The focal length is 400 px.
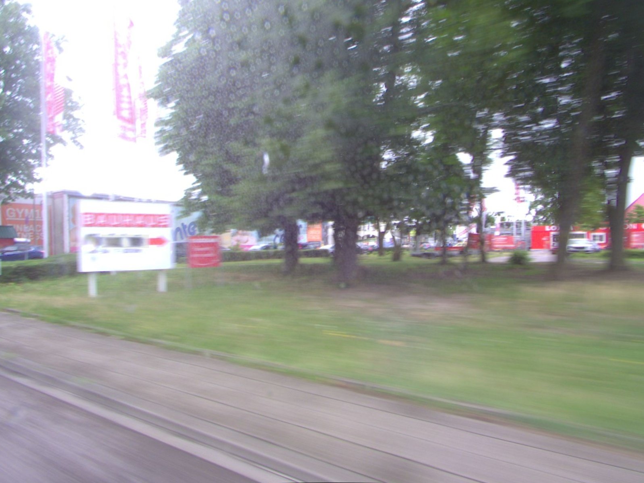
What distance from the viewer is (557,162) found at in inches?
459

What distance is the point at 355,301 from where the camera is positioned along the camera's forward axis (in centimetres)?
984

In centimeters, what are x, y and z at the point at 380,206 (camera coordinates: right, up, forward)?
(162, 94, 1097)

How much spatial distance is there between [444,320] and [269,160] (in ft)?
16.9

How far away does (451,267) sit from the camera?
22.1 m

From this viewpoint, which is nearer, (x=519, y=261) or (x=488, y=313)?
(x=488, y=313)

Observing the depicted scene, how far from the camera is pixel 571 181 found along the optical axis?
12.5 m

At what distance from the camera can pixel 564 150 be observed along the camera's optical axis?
1201 cm

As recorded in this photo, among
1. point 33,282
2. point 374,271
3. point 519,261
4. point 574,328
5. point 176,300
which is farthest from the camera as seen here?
point 519,261

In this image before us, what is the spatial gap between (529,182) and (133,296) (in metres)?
12.3

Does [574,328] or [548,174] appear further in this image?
[548,174]

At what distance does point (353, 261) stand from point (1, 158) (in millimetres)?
31971

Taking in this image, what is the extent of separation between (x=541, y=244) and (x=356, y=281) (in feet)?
189

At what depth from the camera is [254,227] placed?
10261 mm

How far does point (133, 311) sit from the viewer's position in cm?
807

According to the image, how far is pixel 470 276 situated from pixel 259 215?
36.6ft

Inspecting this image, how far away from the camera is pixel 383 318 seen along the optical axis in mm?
7238

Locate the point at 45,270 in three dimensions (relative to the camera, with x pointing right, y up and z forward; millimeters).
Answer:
(-11135, -1121, 16109)

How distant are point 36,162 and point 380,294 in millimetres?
32146

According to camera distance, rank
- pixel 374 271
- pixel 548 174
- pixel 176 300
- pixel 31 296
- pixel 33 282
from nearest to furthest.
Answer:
pixel 176 300
pixel 31 296
pixel 548 174
pixel 33 282
pixel 374 271

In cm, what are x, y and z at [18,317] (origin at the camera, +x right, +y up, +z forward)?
(-637, -153, 839)

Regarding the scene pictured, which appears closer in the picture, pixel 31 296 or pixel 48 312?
pixel 48 312

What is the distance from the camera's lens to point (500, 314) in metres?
7.48
